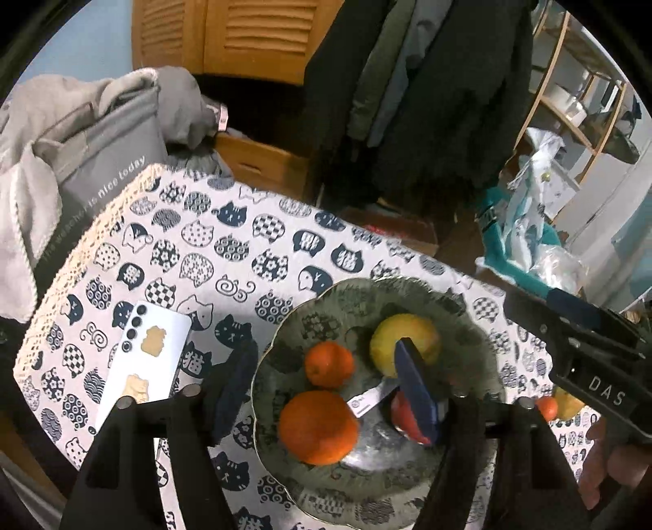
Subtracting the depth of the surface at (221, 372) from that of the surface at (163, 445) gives 7 cm.
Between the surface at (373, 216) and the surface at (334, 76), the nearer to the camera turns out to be the surface at (334, 76).
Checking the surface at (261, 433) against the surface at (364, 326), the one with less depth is the surface at (261, 433).
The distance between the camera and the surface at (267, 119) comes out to 66 cm.
